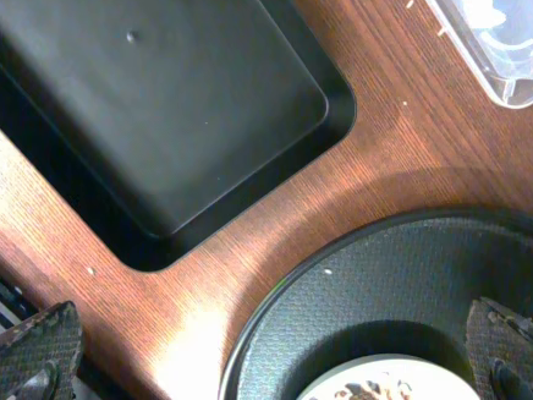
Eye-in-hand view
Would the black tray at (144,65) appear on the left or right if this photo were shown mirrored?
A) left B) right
B
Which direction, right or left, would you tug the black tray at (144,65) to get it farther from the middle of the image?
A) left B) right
A
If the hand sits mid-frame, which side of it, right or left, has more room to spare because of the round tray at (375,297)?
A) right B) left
B
